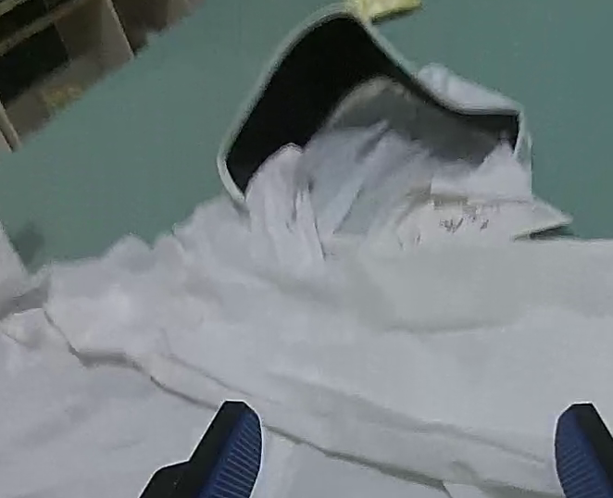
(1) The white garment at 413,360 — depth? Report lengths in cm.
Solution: approx. 27.0 centimetres
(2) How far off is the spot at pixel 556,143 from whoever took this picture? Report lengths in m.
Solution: approx. 0.373 metres
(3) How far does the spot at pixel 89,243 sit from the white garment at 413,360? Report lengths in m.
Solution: approx. 0.358 metres
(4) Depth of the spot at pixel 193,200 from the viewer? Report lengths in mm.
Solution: approx. 496 millimetres
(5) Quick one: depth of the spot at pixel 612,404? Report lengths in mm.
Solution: approx. 209 millimetres
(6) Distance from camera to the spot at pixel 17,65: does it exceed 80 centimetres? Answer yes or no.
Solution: yes
